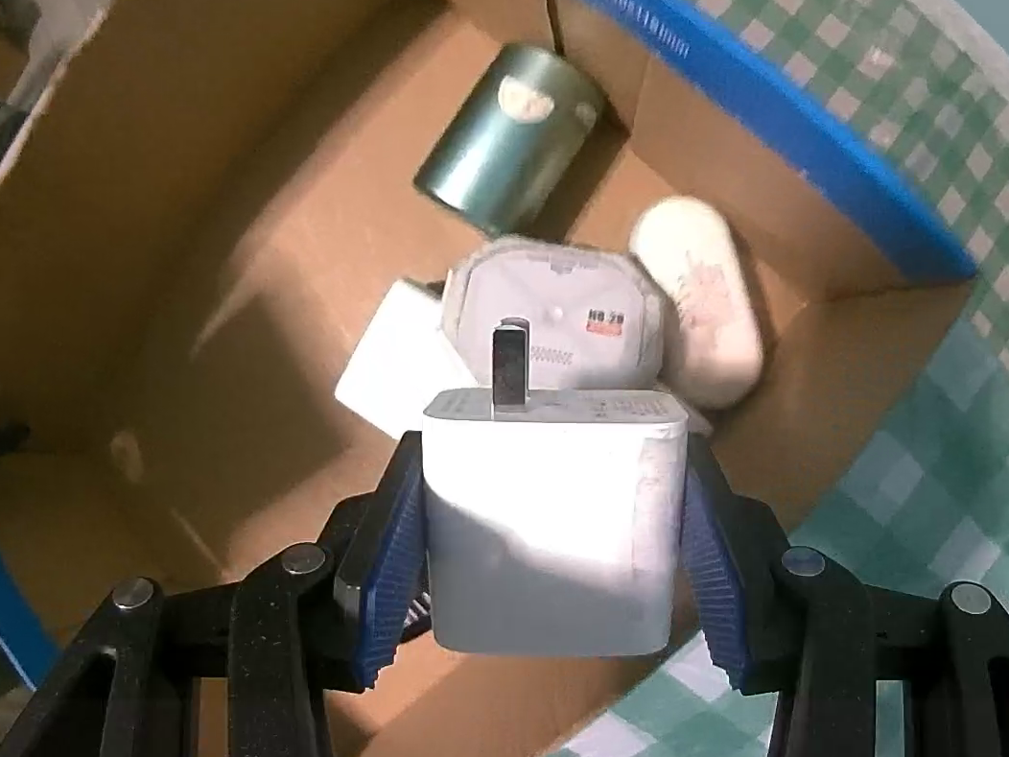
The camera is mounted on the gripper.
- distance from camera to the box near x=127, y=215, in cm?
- Maybe 18.8 centimeters.
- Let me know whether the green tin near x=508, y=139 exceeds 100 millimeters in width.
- Nope
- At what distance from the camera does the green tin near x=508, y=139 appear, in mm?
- Roughly 178 millimeters from the viewpoint.
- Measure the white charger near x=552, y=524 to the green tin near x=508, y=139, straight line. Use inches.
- Best guess: 4.7 inches.
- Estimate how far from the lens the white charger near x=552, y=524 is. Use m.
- About 0.099 meters.
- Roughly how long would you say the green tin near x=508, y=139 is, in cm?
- It's 6.0 centimeters long.
